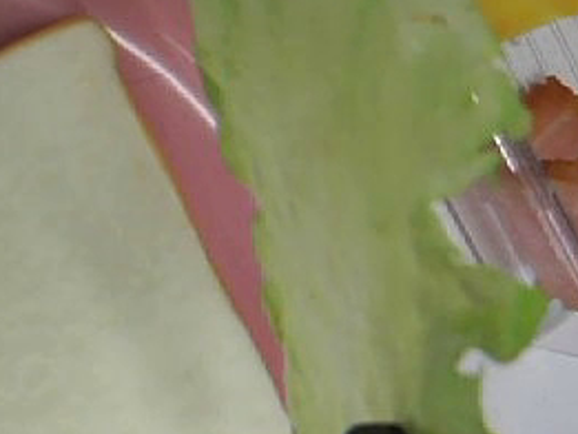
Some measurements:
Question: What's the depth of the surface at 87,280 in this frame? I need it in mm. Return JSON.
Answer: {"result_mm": 236}

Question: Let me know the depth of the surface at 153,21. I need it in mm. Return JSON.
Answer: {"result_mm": 257}

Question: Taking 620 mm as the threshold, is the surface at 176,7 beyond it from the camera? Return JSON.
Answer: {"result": false}

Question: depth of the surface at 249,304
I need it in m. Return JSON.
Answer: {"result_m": 0.26}

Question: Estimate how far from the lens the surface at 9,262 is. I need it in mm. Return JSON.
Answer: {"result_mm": 228}

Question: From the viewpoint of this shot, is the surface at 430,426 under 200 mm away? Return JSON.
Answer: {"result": true}

